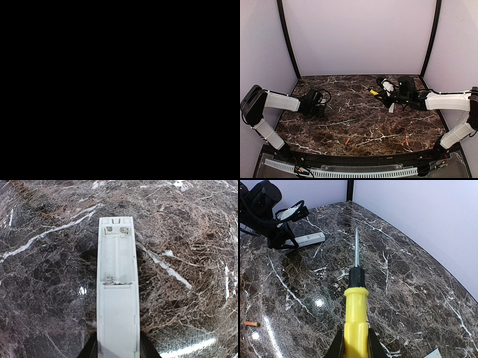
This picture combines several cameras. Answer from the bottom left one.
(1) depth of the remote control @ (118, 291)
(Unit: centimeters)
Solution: 8.6 centimeters.
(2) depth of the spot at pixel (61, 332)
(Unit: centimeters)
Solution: 11.2 centimeters.
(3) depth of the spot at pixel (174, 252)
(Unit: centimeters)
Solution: 11.9 centimeters.
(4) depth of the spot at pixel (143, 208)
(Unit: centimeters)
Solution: 13.1 centimeters.
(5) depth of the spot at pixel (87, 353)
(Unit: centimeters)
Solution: 6.2 centimeters.
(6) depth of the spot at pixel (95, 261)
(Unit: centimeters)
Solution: 12.3 centimeters.
